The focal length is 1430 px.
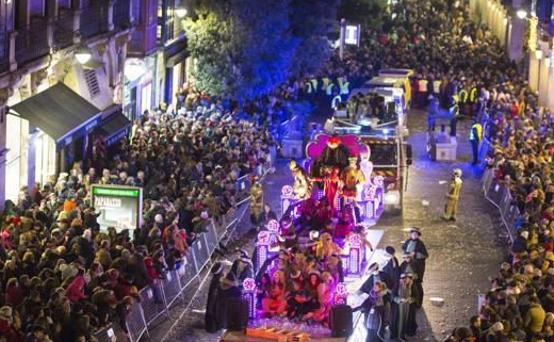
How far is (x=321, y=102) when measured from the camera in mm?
55104

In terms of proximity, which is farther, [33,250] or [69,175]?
[69,175]

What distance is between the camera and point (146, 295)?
24.1 metres

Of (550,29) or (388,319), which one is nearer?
(388,319)

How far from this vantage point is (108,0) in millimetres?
37423

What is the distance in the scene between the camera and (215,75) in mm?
47512

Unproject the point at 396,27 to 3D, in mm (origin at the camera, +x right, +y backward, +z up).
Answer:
(6526, -78030, 7831)

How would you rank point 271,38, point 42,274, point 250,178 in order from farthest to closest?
point 271,38 > point 250,178 > point 42,274

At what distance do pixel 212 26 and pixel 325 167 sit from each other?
2031 centimetres

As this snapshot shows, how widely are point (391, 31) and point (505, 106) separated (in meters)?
28.9

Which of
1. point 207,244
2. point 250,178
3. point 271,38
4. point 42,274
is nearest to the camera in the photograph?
point 42,274

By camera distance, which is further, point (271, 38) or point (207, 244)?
point (271, 38)

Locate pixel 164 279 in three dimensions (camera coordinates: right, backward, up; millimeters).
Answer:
(-1976, -25181, -1911)

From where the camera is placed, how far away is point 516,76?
188ft

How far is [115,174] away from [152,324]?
8071mm

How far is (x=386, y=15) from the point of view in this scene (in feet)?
261

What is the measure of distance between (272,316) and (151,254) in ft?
9.69

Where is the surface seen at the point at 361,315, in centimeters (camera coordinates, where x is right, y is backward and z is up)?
(144, -2427, -246)

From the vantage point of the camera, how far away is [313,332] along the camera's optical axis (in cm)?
2263

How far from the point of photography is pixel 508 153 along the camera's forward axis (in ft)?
123

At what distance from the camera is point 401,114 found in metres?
43.2

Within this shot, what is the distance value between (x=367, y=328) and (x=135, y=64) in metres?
21.0

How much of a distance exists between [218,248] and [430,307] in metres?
5.02
